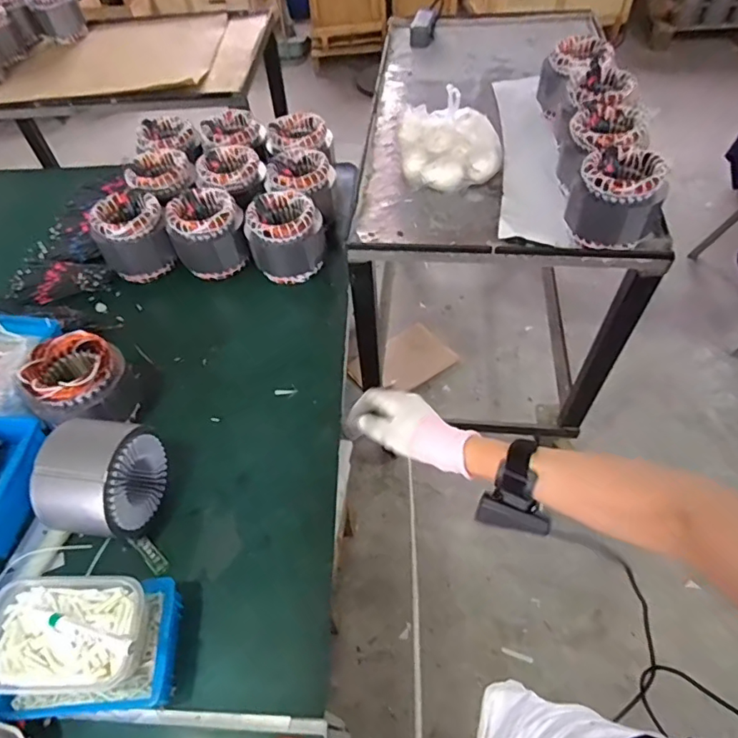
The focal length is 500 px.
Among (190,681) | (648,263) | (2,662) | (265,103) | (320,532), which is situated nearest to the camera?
(2,662)

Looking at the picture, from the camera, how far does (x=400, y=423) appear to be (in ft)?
1.774

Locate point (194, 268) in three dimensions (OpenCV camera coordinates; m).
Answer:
(-0.354, -0.200, 1.030)

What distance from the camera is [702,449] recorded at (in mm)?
1609

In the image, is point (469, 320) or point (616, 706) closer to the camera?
point (616, 706)

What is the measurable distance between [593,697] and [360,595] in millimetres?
596

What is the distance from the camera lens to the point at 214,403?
0.859m

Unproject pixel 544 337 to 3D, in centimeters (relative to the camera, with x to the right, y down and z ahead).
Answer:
(62.5, -10.5, 183.2)

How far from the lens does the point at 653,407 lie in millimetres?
1655

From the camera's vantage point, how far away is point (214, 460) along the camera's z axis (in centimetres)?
79.4

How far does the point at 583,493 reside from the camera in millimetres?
435

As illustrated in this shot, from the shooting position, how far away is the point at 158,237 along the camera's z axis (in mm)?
1011

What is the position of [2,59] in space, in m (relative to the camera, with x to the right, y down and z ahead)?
(-1.050, -0.878, 1.485)

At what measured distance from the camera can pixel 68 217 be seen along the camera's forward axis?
3.635 feet

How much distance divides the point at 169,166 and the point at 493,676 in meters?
1.372

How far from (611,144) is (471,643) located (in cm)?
111.4

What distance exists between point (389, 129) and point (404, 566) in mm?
1113

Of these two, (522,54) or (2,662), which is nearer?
(2,662)

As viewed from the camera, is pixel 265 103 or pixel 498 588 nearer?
pixel 498 588

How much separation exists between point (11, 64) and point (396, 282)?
4.405 ft

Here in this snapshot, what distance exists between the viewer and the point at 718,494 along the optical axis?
367 mm

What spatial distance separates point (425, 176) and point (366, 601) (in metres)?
1.044

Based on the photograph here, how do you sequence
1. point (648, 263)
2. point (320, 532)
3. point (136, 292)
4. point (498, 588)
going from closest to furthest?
point (320, 532) → point (648, 263) → point (136, 292) → point (498, 588)
